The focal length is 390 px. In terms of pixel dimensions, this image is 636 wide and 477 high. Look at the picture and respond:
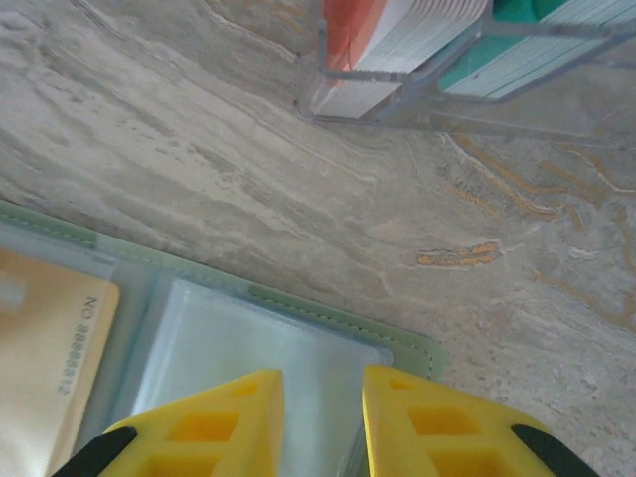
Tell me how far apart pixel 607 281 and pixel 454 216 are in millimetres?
49

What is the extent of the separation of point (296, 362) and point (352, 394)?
0.02 meters

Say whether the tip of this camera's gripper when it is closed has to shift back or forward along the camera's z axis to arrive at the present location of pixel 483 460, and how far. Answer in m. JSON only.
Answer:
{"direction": "back", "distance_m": 0.034}

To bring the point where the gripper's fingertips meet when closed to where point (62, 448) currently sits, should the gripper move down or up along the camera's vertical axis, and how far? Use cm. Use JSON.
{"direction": "down", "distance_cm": 1.8}

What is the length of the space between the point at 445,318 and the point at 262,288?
0.05 metres

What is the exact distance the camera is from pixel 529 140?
0.367 ft

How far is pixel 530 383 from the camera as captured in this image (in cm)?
11.2

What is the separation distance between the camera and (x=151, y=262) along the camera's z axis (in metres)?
0.11

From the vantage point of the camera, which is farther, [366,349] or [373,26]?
[366,349]

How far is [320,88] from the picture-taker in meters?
0.10

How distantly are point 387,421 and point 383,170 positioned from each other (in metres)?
0.07

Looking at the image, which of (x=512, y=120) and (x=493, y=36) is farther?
(x=512, y=120)

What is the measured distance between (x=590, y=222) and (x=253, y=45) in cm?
11.0

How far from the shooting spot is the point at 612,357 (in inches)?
4.42

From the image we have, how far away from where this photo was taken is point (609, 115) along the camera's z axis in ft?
0.37

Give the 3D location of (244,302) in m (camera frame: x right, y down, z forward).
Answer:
(-0.020, 0.017, 0.106)

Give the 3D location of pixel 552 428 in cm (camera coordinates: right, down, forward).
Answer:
(6.8, 5.5, 11.2)

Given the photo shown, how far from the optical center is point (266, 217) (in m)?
0.11

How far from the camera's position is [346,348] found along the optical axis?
106 millimetres

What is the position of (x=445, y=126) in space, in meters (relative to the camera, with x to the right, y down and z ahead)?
(0.036, -0.032, 0.111)

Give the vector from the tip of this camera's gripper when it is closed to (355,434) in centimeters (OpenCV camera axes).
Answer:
(0.9, 1.8, 1.3)

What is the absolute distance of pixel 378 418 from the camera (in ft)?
0.24

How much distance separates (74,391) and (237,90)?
91 millimetres

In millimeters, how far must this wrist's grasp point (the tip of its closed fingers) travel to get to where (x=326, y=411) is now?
16
